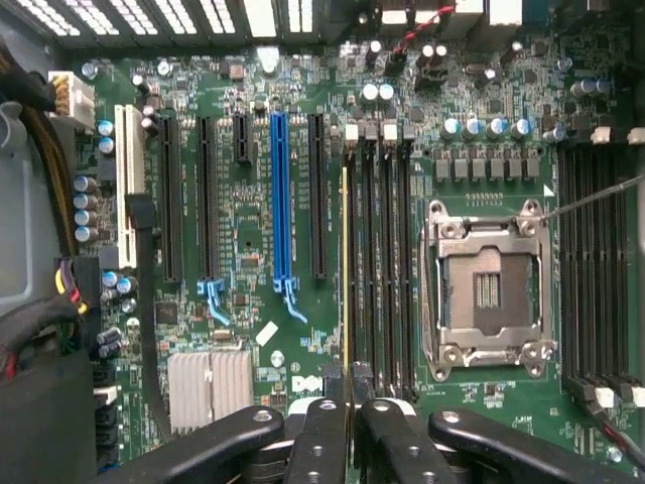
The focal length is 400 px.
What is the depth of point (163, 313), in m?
0.223
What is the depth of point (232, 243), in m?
0.224
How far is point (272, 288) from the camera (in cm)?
22.5
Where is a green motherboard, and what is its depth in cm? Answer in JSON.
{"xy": [253, 202], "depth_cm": 22.4}
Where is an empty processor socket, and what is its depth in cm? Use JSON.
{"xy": [489, 292], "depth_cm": 22.6}
